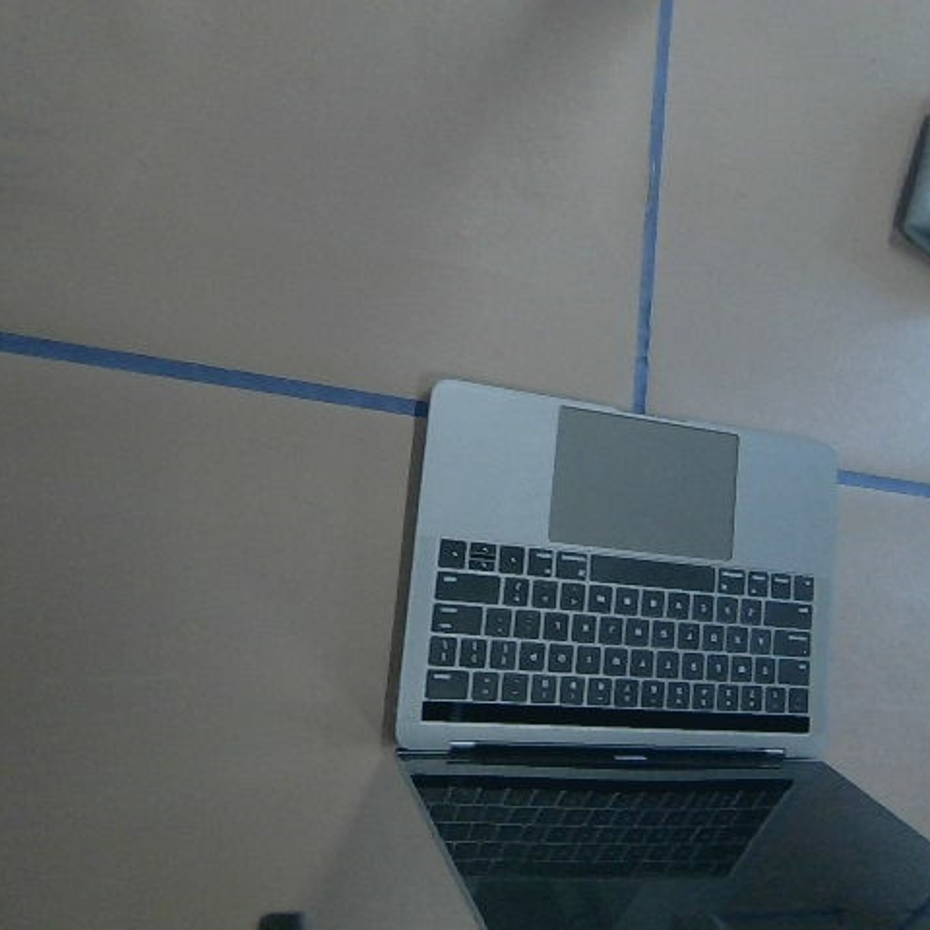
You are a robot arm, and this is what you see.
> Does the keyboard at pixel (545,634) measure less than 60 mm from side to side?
Nope
